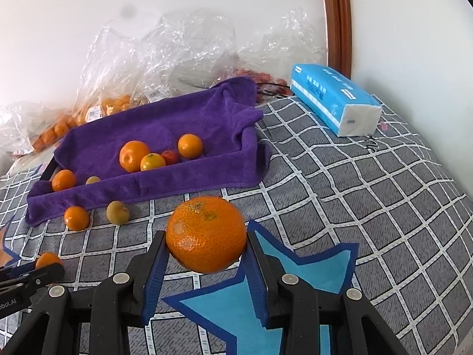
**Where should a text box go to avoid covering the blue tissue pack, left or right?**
Left.

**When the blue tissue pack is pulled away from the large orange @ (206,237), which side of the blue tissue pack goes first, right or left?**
Right.

